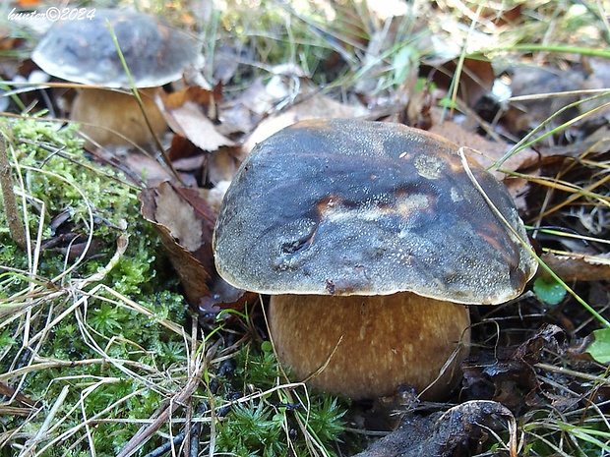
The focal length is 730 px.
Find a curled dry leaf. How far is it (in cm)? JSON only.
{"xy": [190, 243], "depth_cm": 26.6}
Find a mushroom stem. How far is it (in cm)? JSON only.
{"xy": [371, 341], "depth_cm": 22.5}
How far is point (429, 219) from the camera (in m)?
0.203
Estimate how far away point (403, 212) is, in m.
0.203
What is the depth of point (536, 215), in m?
0.286
